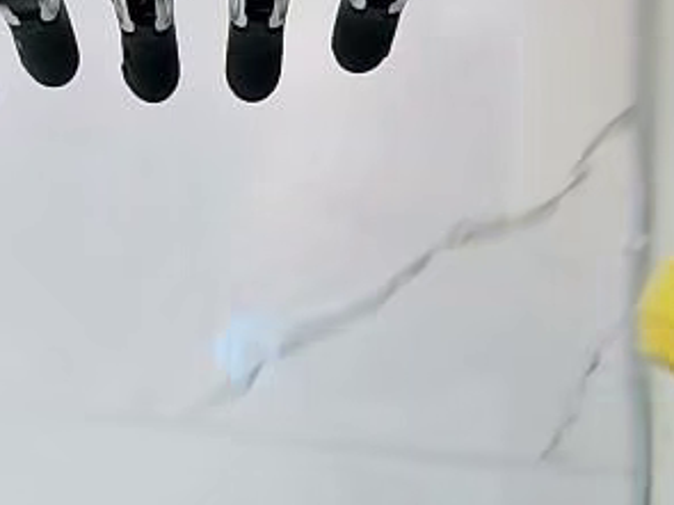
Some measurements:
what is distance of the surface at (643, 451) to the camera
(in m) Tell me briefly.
About 0.528 meters.
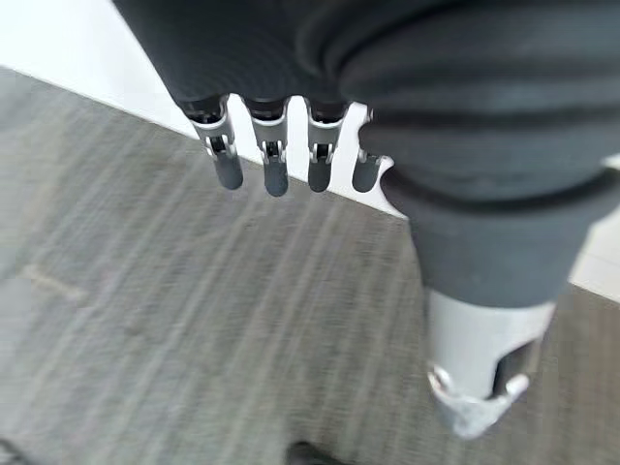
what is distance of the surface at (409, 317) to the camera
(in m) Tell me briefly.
About 0.534 meters.
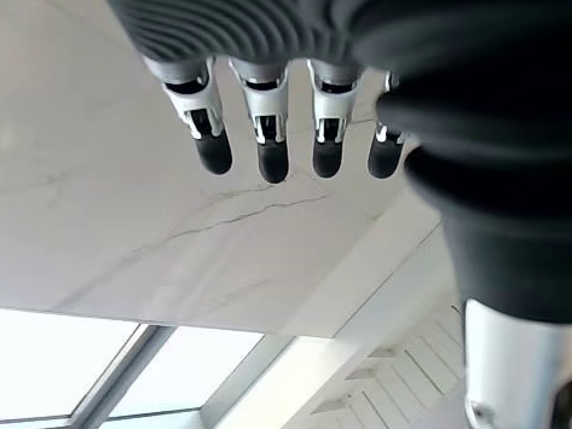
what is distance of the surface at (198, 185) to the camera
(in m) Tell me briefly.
About 1.147 meters.
